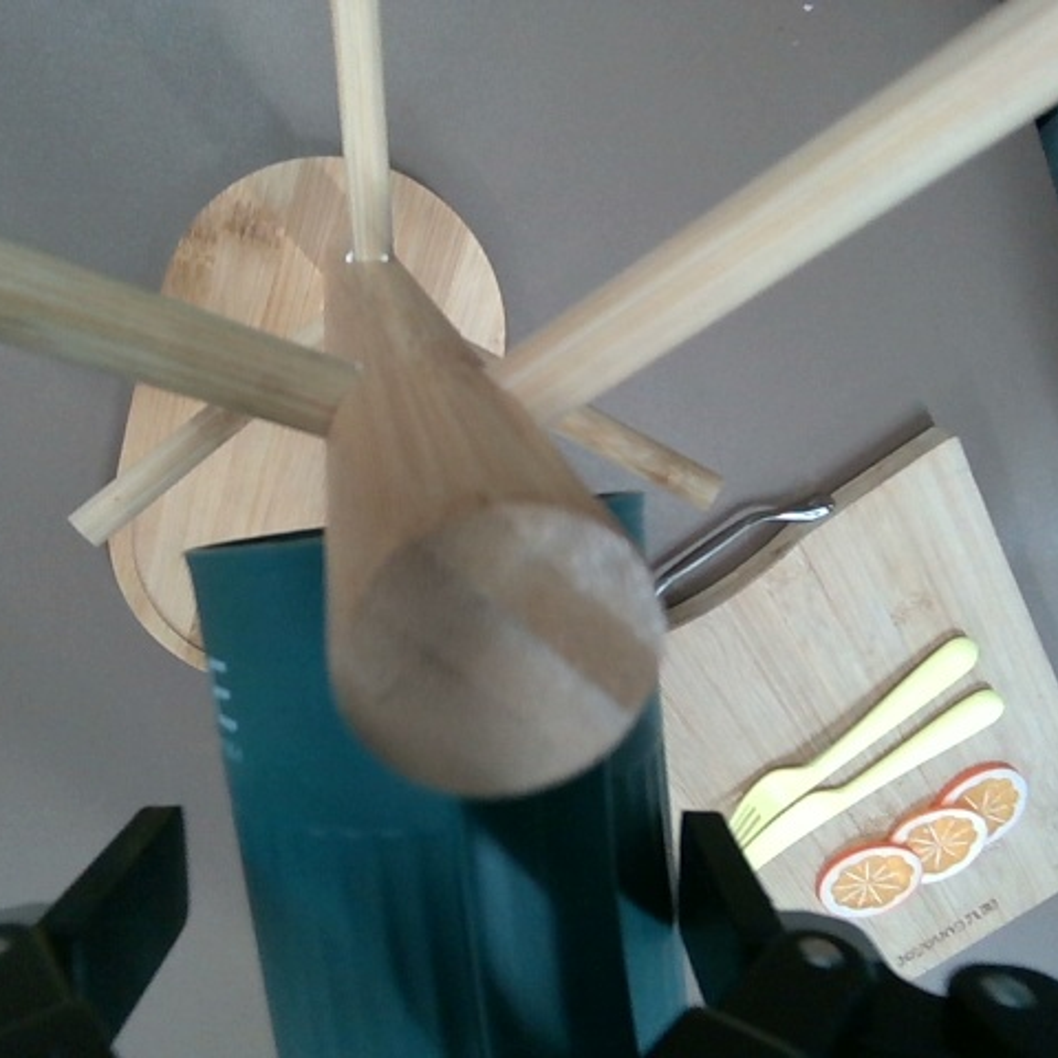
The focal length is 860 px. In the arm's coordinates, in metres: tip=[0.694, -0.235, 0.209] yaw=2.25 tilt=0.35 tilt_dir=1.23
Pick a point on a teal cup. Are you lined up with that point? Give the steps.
Teal cup: at (430, 924)
Going straight down, the gripper lands at: (365, 501)
Offset right in the picture ≈ -0.005 m (measured parallel to the ground, though from here the point appears right of the landing spot)
Offset up in the picture ≈ 0.036 m (measured parallel to the ground, though from here the point appears below the landing spot)
Picture right, in the arm's axes = (cos(yaw), sin(yaw)) = (cos(2.25), sin(2.25)) = (-0.628, 0.778)
Picture up, in the arm's axes = (-sin(yaw), cos(yaw)) = (-0.778, -0.628)
Move = offset right * picture right + offset up * picture up = -0.005 * (-0.628, 0.778) + 0.036 * (-0.778, -0.628) = (-0.025, -0.026) m
Goal = tip + move = (0.694, -0.235) + (-0.025, -0.026) = (0.669, -0.261) m
Length of the move = sqrt((-0.025)^2 + (-0.026)^2) = 0.036 m
Lined up (within 0.02 m)? 0.036 >= 0.02, so no
